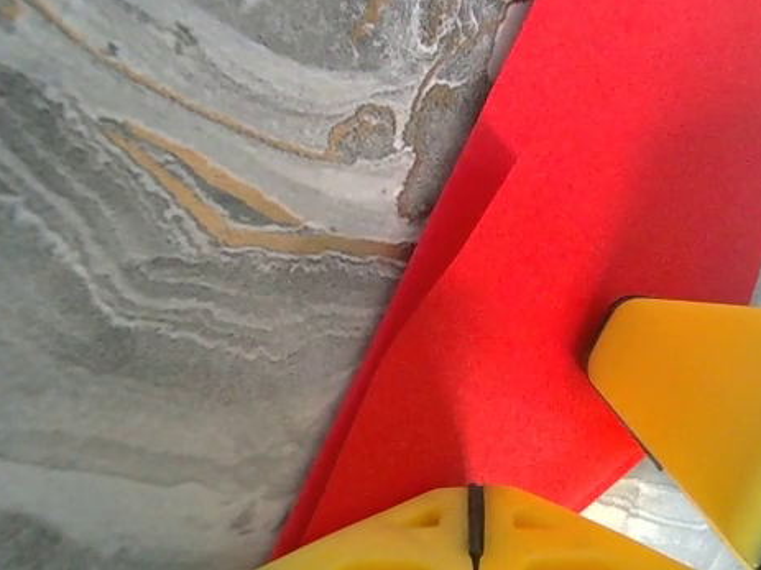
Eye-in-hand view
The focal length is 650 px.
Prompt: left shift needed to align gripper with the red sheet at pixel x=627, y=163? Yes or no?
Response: No.

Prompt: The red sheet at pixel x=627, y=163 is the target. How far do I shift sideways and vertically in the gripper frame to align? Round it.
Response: Right: 0.03 m; up: 0.04 m.

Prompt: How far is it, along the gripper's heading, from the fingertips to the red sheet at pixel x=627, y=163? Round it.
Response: 0.04 m.

